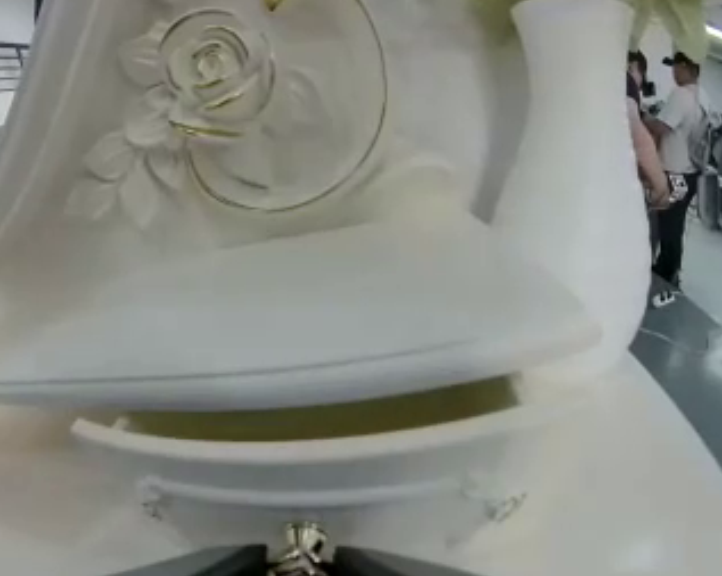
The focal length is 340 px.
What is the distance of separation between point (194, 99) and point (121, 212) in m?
0.09

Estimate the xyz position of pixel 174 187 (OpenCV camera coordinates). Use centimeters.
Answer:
(-11.0, -6.5, 19.4)

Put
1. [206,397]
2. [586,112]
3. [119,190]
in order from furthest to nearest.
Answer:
[119,190], [586,112], [206,397]

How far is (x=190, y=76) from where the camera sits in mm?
157

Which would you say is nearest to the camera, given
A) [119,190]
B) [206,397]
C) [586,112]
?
[206,397]

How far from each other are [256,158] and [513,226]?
0.14m

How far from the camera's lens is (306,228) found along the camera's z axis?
0.693 feet

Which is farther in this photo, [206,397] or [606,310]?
[606,310]

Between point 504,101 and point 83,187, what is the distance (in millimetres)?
261

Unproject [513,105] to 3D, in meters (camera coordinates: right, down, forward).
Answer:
(0.090, -0.110, 0.198)

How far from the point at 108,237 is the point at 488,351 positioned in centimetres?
23.9

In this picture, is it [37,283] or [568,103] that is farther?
[37,283]

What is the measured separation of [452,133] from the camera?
204mm

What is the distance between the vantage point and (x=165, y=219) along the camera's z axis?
0.20 metres

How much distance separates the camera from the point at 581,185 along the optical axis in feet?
0.55

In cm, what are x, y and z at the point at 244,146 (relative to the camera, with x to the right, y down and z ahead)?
(-6.1, -8.0, 18.4)

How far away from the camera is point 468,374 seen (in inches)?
3.66

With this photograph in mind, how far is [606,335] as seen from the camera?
0.17 metres

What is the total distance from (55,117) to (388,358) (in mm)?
233

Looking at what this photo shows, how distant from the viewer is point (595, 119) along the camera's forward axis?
0.16 meters

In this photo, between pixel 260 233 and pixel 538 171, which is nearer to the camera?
pixel 538 171

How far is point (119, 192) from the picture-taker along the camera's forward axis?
0.19 meters

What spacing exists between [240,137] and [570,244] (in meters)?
0.18
